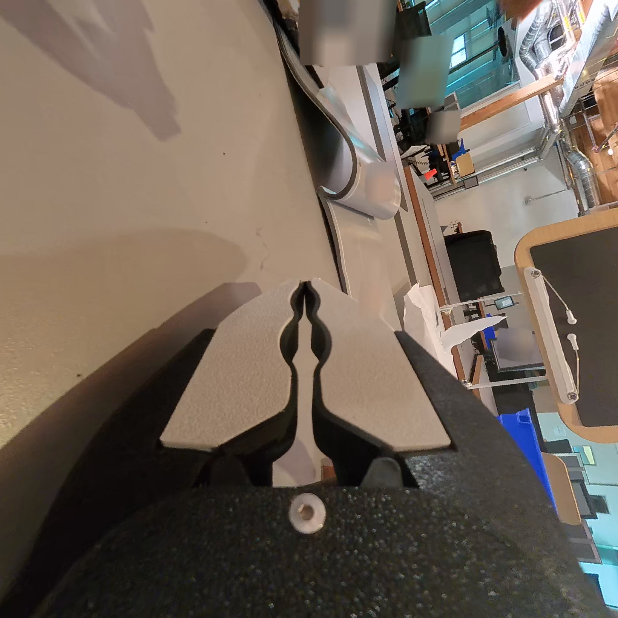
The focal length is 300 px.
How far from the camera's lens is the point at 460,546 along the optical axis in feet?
0.155

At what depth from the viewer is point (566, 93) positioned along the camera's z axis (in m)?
4.791

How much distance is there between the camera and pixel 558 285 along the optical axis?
48.3 cm

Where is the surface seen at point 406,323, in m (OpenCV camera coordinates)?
(0.115, 0.016, 0.359)

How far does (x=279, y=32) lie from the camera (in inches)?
9.64

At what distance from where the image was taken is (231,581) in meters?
0.043

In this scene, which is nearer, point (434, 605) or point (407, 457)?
point (434, 605)

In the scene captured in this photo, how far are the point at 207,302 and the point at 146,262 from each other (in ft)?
0.095

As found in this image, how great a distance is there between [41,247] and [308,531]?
98 mm

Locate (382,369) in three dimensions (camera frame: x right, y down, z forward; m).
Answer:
(0.020, 0.016, 0.083)

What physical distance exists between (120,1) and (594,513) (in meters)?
2.977

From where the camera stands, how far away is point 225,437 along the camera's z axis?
0.065 metres

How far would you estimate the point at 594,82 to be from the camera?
4798 millimetres

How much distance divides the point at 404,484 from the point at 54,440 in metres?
0.086

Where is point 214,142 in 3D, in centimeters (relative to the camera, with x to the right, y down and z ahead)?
(-4.8, -8.6, 15.3)

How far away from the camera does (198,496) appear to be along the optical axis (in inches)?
2.03

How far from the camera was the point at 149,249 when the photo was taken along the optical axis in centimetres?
11.1

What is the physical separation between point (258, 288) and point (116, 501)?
4.49 inches

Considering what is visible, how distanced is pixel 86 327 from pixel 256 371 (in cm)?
5.4
